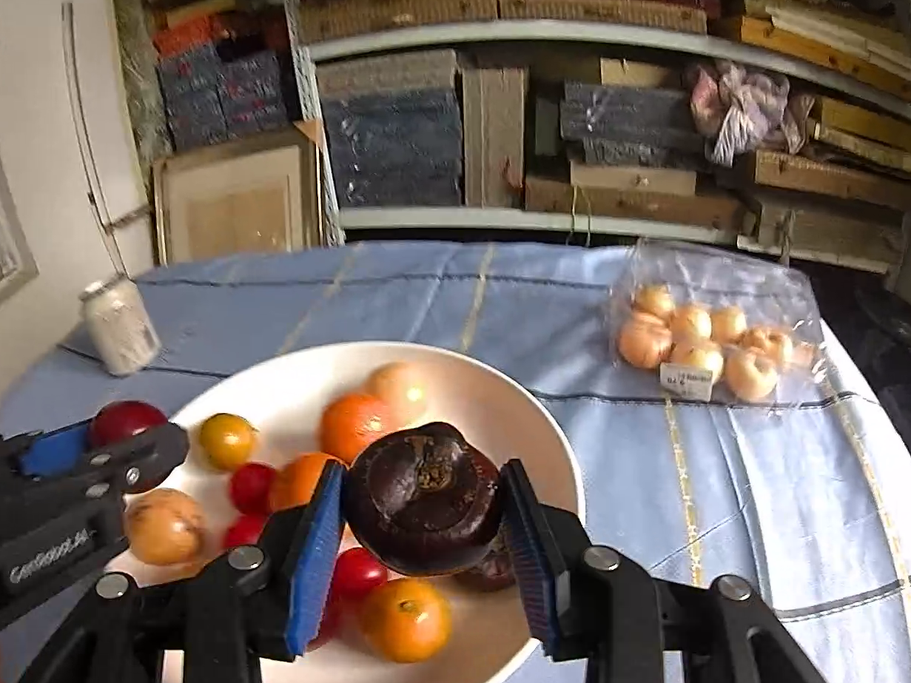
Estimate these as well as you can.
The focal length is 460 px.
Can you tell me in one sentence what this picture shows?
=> A black gripper holds a dark, round, fruit-like object over a large pale bowl of colorful produce on a blue cloth-covered table, with cluttered shelves behind.
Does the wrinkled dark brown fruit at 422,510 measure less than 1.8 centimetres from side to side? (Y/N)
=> N
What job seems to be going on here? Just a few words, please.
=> Picking up or placing produce
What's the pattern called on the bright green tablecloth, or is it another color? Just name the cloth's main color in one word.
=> Blue
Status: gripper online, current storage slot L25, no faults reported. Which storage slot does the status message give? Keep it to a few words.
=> Slot L25
